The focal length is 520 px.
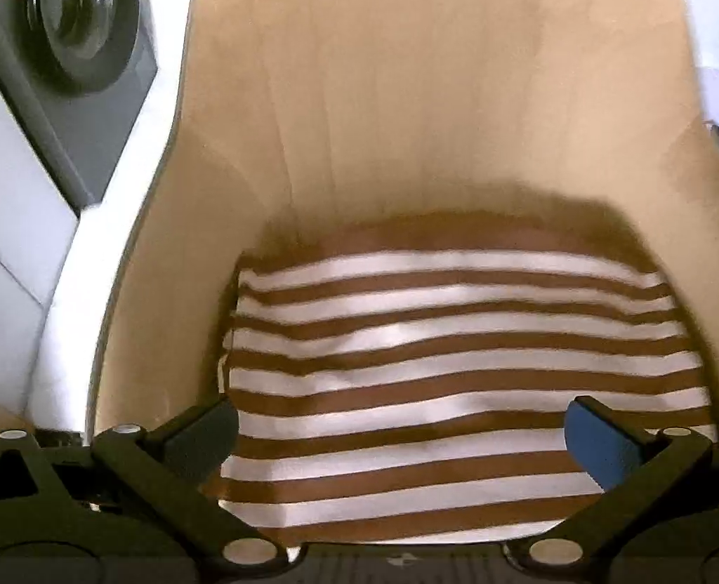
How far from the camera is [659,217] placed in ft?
1.388

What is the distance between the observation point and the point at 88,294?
1.002 m

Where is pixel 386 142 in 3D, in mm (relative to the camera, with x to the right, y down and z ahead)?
(26, -148, 506)

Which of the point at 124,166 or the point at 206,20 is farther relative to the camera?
the point at 124,166

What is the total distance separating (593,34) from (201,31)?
0.386 meters

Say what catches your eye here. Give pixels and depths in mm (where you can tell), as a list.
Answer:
- brown-and-white striped garment (456, 373)
- tan chair (434, 43): 452 mm

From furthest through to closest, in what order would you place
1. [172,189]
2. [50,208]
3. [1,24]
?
1. [50,208]
2. [1,24]
3. [172,189]

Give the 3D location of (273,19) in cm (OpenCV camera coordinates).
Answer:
(-8.7, -26.3, 45.3)

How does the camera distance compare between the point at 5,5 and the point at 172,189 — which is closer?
the point at 172,189

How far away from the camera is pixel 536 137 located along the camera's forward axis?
1.583 feet

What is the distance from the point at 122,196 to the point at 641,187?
3.622 feet

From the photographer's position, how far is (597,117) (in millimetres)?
450

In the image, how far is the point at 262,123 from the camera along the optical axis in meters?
0.496

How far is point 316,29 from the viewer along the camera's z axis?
0.455 m

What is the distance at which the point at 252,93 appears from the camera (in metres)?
0.483

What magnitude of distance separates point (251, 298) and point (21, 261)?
33.21 inches

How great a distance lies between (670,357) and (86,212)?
1.217m

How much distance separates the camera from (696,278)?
15.00 inches
